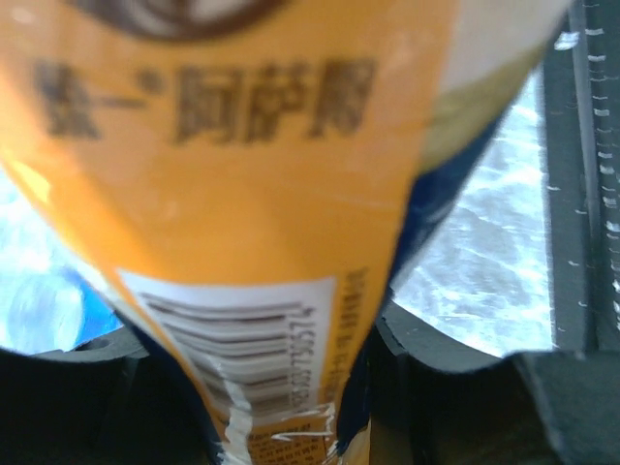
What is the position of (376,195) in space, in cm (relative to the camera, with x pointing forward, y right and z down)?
(4.5, 0.8, -0.5)

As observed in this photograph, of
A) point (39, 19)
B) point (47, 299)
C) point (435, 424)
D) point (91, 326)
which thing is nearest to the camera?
point (39, 19)

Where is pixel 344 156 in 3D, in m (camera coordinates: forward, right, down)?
(0.042, 0.004, -0.009)

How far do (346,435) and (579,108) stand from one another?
0.29 metres

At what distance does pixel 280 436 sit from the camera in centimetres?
7.9

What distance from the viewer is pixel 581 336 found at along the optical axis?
0.24 meters

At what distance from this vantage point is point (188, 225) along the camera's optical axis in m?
0.04

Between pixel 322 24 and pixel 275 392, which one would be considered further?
pixel 275 392

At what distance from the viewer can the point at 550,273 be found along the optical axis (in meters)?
0.25

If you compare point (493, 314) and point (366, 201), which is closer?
point (366, 201)

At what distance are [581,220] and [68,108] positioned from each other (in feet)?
0.99

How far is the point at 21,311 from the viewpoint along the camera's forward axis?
0.22 metres

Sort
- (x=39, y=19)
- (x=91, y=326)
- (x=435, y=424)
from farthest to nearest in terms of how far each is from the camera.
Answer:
(x=91, y=326), (x=435, y=424), (x=39, y=19)

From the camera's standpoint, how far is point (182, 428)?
78 millimetres

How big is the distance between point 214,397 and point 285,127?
0.05 meters

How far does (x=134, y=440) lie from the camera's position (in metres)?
0.06

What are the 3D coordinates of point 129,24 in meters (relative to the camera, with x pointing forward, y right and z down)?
(0.036, -0.017, -0.020)

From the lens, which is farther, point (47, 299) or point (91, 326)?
point (91, 326)

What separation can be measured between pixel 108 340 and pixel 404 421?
0.197 ft

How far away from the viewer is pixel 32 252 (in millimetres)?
344

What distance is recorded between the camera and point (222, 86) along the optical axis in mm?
38

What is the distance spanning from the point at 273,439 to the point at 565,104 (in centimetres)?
30.1

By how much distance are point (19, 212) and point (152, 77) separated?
16.22 inches
